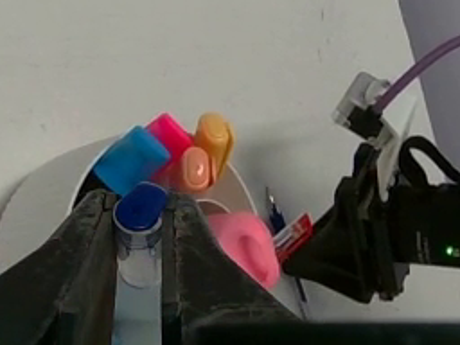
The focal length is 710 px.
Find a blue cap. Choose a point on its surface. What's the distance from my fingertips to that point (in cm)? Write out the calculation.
Where the fingertips would meet: pixel (140, 208), depth ≈ 14.9 cm
Blue cap: pixel (137, 212), depth ≈ 13.1 cm
Ahead = object depth − fingertip depth = 13.1 − 14.9 = -1.8 cm
Right of the fingertips ≈ 0.0 cm
Down from the fingertips ≈ -0.1 cm
Total distance = √(ahead² + right² + down²) = √((-1.8)² + 0.0² + (-0.1)²) = 1.8 cm
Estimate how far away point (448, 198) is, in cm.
46.5
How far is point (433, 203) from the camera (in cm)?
47.2
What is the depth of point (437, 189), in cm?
47.6
